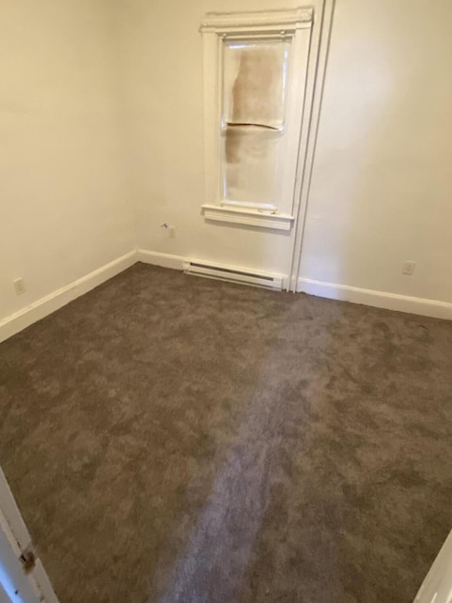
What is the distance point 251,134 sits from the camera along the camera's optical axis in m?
2.37

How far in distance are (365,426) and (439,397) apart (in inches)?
20.4

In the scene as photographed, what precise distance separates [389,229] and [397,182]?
1.11 ft

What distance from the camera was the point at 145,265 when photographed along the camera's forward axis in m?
3.19

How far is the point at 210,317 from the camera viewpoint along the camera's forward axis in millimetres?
2436

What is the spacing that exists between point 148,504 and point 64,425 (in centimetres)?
59

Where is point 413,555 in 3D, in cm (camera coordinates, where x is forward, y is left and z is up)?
(122, -66, -87)

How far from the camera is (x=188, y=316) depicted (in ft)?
8.03

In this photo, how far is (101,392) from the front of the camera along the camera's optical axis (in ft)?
6.03

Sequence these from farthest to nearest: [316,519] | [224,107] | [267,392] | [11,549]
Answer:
[224,107] → [267,392] → [316,519] → [11,549]

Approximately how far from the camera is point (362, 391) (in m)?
1.84

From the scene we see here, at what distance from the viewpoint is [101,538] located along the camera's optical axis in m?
1.28

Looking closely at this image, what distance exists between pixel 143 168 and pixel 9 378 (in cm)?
187

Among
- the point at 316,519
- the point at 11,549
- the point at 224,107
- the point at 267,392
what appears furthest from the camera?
the point at 224,107

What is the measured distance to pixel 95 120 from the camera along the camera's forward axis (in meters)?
2.38

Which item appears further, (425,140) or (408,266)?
(408,266)

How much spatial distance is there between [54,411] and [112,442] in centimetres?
37

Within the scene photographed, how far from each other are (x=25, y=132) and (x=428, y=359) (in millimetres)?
2897

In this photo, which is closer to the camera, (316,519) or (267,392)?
(316,519)

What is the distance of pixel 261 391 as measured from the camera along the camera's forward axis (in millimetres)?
1846

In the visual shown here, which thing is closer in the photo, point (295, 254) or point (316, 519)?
point (316, 519)

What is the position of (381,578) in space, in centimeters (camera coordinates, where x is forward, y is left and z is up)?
(117, -52, -90)

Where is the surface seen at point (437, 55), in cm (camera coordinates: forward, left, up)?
(172, -126, 147)
